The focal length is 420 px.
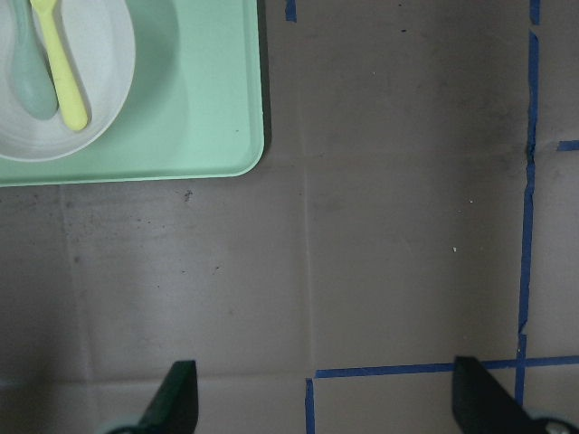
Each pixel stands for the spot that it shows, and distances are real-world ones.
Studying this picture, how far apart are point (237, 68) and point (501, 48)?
0.259m

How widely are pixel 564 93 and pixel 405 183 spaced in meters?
0.179

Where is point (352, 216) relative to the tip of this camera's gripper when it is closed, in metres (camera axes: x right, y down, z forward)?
(0.052, -0.060, 0.278)

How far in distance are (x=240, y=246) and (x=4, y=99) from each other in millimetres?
273

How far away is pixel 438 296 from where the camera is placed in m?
0.456

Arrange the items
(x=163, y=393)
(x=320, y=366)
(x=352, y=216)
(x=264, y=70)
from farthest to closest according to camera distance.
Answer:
(x=320, y=366) → (x=352, y=216) → (x=264, y=70) → (x=163, y=393)

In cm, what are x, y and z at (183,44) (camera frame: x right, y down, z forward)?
(-10.4, -16.8, 40.5)

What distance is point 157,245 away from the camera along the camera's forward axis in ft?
1.449

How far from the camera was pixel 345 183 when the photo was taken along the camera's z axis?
432 millimetres

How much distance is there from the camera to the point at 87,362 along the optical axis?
0.464 metres

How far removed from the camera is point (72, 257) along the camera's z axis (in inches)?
17.43

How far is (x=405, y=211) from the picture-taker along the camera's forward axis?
1.437 feet

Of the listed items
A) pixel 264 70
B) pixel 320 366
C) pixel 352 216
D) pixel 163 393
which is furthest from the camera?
pixel 320 366

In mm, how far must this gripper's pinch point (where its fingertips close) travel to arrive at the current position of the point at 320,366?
328

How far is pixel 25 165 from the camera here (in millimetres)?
424

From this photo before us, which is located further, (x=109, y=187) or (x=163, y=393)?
(x=109, y=187)

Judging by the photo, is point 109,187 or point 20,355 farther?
point 20,355

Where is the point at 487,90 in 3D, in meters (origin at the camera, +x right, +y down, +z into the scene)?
(0.195, -0.127, 0.416)

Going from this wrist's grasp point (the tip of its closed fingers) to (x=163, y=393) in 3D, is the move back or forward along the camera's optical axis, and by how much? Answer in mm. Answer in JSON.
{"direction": "back", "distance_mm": 38}

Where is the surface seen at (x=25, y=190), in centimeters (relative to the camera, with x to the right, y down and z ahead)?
(-27.2, -2.9, 43.0)

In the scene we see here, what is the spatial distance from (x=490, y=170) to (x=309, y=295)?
0.750ft

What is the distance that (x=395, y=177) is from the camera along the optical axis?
0.432 m

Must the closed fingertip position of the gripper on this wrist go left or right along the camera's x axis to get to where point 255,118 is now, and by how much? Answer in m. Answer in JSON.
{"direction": "left", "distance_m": 0.047}

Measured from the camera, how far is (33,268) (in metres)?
0.444

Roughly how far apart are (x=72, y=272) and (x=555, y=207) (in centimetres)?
51.4

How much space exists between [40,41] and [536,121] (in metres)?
0.496

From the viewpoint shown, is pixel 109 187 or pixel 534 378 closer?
pixel 109 187
